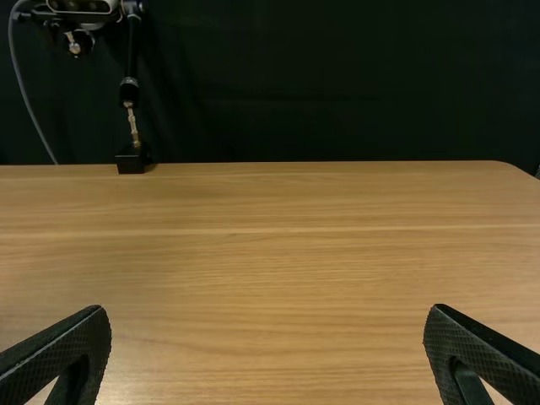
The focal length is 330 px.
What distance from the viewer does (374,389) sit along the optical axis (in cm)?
23.9

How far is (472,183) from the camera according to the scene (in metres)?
0.541

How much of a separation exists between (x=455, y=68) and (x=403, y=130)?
0.501ft

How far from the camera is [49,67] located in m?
0.645

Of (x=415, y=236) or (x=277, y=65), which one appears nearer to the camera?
(x=415, y=236)

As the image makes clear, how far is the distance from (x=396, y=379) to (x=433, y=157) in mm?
635

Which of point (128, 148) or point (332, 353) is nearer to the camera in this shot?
point (332, 353)

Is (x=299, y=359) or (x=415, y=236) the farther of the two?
(x=415, y=236)

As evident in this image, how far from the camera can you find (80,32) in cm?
47.7

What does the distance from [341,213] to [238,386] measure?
28.1 centimetres

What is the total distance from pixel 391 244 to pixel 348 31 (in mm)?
458

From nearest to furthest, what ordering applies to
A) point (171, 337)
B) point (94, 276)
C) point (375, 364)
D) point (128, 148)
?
point (375, 364)
point (171, 337)
point (94, 276)
point (128, 148)

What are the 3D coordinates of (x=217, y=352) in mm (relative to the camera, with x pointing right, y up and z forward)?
(-39, -122, 268)

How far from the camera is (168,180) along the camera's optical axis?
21.96 inches

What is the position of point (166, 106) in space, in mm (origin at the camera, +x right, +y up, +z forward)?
(-215, 215, 720)

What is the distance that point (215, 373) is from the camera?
0.252 metres

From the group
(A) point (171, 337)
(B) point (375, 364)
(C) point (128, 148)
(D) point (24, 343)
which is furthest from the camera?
(C) point (128, 148)

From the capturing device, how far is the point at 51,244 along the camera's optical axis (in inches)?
15.80

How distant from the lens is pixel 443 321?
3.30 inches

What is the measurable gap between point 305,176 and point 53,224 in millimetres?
386

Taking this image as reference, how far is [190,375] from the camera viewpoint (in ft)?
0.820

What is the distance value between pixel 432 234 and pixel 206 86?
1.728ft

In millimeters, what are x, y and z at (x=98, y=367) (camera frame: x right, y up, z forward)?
(-46, -46, 90)
